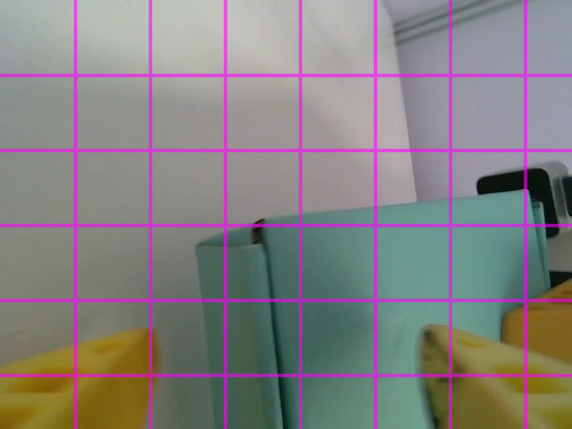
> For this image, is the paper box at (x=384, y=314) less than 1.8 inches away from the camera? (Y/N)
N
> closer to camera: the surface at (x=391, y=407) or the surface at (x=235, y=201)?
The surface at (x=391, y=407)
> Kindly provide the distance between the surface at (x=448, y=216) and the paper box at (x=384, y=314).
Approximately 1.7 inches
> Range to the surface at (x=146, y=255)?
Approximately 4.8 inches
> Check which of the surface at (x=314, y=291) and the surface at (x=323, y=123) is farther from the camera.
The surface at (x=323, y=123)
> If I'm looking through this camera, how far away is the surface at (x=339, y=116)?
Approximately 12.8 inches
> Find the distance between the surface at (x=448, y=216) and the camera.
Approximately 4.7 inches
